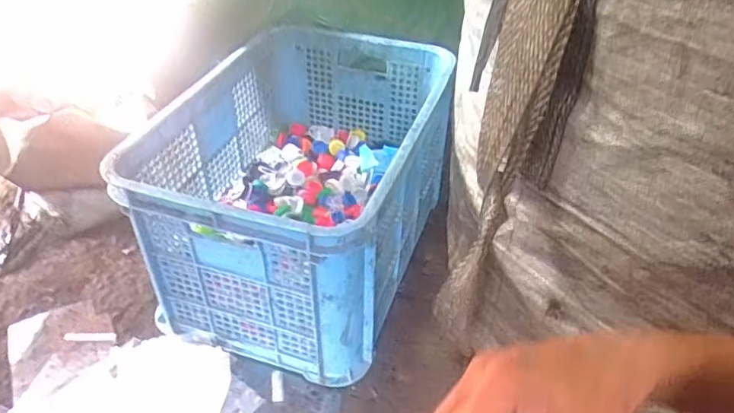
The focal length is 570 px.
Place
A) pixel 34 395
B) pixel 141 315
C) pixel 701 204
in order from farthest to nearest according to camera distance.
1. pixel 141 315
2. pixel 34 395
3. pixel 701 204

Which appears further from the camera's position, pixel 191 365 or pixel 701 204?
pixel 191 365

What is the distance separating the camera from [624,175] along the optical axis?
49.0 cm

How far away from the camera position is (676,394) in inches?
12.71

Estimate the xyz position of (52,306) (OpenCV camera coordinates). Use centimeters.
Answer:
(-49.4, 15.6, 91.5)

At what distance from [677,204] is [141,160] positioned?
24.63 inches

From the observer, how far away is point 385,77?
3.243 ft

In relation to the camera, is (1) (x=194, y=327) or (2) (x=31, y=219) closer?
(1) (x=194, y=327)

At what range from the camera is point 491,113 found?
557 millimetres

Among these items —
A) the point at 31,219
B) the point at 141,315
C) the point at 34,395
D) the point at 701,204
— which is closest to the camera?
the point at 701,204

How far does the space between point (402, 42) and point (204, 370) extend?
58.0 centimetres

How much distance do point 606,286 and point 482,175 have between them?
167mm

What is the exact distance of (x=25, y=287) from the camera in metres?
0.93

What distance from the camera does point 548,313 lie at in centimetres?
65.8

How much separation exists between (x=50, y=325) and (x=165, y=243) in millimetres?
297

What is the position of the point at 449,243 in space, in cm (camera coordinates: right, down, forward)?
(12.6, 5.7, 87.1)

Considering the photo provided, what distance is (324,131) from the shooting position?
1.10 metres

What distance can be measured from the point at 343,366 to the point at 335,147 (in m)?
0.42

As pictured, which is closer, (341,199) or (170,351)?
(170,351)

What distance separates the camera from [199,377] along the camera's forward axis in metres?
0.82

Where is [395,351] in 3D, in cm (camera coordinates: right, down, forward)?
(4.3, 22.0, 87.0)

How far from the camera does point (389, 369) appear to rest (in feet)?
2.78

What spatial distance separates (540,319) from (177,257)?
0.46 meters
